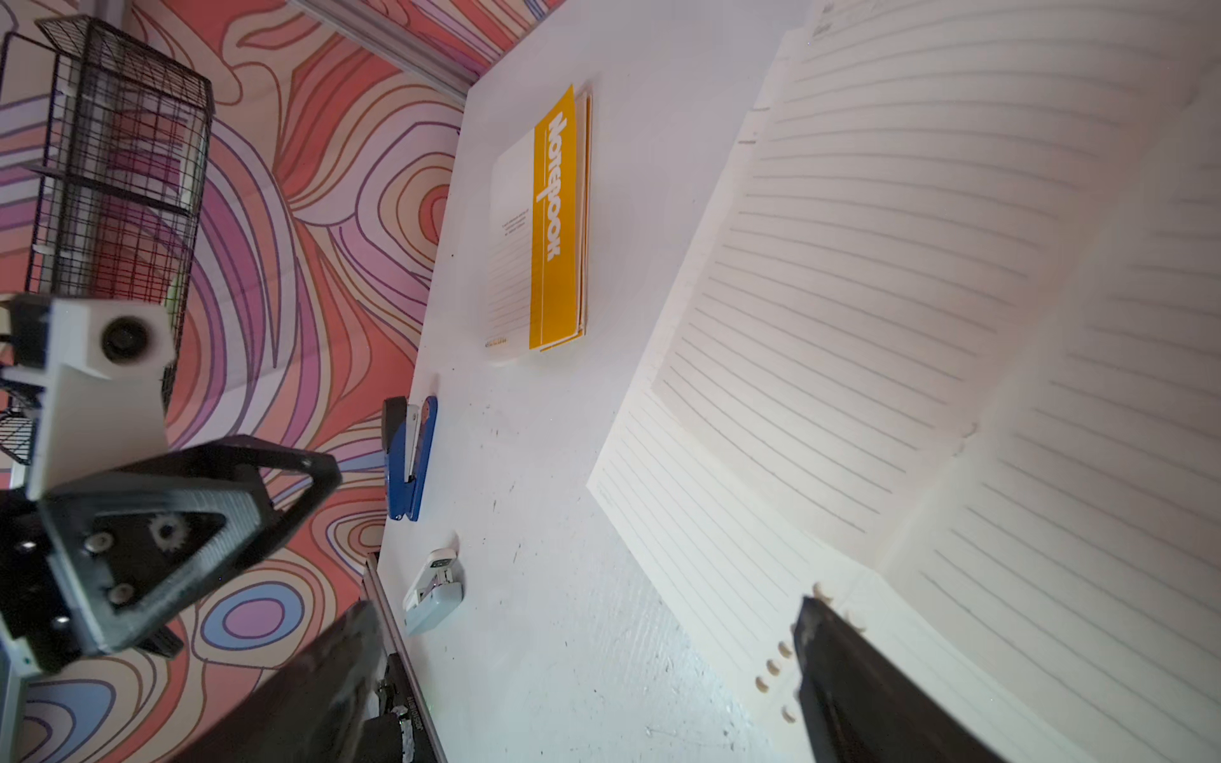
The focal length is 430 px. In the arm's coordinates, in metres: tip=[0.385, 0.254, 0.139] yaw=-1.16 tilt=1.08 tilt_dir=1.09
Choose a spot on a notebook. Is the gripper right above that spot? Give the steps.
Notebook: at (540, 173)
Spot straight below the gripper: (827, 581)
Error right in the image: about -0.196 m
Error up in the image: about 0.303 m
Image right, in the arm's axes = (cos(yaw), sin(yaw)) = (cos(-1.16), sin(-1.16)) = (0.399, -0.917)
Image up, in the arm's axes = (-sin(yaw), cos(yaw)) = (0.917, 0.399)
Move = error right * image right + error up * image up = -0.196 * (0.399, -0.917) + 0.303 * (0.917, 0.399) = (0.200, 0.301) m
Target = tip + move = (0.385, 0.254) + (0.200, 0.301) = (0.585, 0.555) m
Length of the move = sqrt(0.200^2 + 0.301^2) = 0.361 m
Lined up (within 0.02 m)? 0.361 >= 0.02, so no
